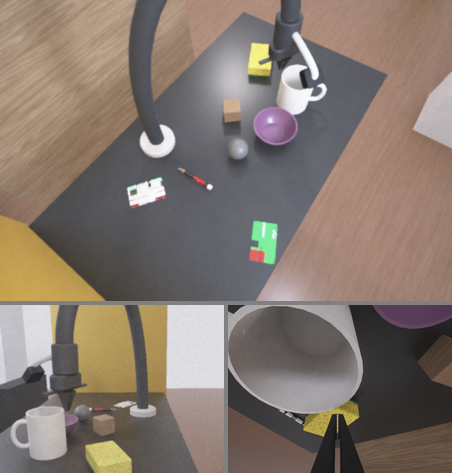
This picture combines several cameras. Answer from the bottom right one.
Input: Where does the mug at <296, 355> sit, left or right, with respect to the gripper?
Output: Left.
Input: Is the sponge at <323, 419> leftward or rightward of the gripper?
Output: Left.
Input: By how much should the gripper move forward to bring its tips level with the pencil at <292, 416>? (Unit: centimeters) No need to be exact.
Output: Roughly 9 cm.
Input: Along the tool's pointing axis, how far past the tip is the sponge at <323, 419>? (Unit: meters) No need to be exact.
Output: Roughly 0.06 m.
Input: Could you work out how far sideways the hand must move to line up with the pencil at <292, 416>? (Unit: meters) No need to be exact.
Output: Left by 0.10 m.
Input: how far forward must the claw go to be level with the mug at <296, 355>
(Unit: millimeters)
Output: Roughly 80 mm.
